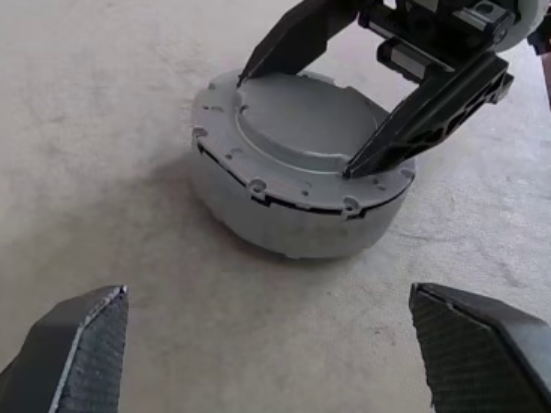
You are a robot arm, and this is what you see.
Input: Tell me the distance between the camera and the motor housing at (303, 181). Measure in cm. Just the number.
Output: 22.6
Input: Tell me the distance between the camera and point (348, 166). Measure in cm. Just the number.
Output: 23.0
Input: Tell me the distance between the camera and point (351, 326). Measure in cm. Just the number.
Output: 24.1
